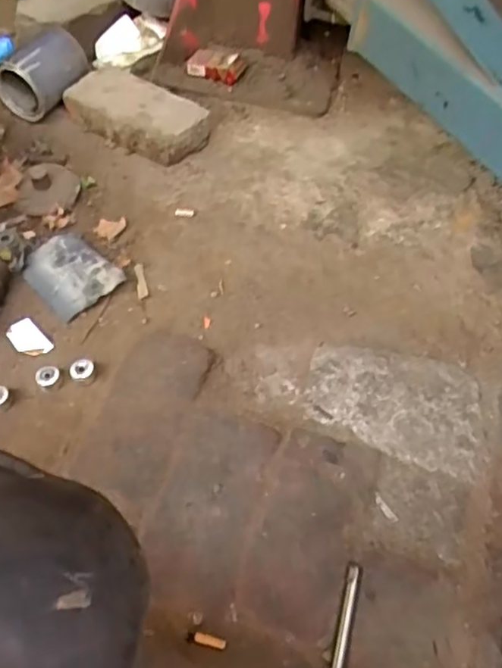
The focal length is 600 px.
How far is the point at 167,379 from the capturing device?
31.16 inches

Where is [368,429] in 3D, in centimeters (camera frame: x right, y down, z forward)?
(14.7, 12.0, 76.0)

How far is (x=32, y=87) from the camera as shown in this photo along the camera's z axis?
3.328 ft

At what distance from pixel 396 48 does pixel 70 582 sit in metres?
0.845

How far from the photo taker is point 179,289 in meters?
0.908

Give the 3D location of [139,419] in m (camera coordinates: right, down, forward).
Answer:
(-0.141, 0.109, 0.764)

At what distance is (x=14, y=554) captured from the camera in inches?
10.22

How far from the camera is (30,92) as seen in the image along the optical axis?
1.051 meters

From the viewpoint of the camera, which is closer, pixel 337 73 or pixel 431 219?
pixel 431 219

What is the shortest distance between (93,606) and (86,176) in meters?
0.886

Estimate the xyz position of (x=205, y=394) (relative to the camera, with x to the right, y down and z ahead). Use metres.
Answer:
(-0.060, 0.080, 0.790)

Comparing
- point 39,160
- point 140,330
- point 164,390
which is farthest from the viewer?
point 39,160

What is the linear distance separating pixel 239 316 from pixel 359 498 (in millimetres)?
315

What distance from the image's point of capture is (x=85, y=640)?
25.3 centimetres

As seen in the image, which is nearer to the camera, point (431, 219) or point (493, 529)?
point (493, 529)

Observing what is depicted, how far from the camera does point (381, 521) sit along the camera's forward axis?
700 mm

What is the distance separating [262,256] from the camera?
0.954m

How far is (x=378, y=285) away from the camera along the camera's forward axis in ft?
3.036

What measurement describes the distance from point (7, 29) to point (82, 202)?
53.0 cm

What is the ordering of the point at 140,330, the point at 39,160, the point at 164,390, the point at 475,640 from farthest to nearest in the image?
1. the point at 39,160
2. the point at 140,330
3. the point at 164,390
4. the point at 475,640

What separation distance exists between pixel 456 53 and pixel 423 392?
1.431ft

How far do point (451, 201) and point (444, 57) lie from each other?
26.1cm
